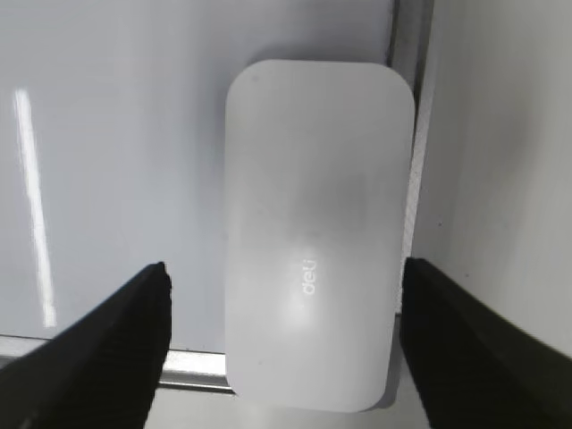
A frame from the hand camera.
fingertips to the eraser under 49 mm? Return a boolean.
True
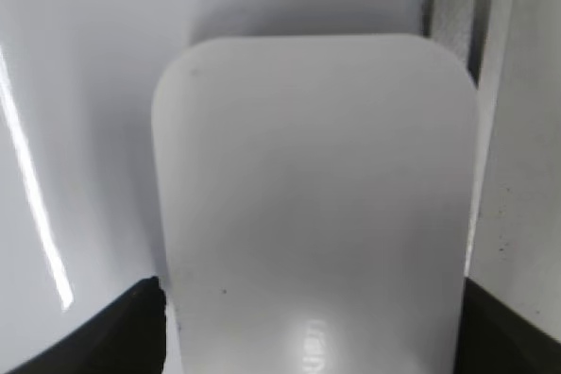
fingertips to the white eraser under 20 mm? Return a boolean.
False
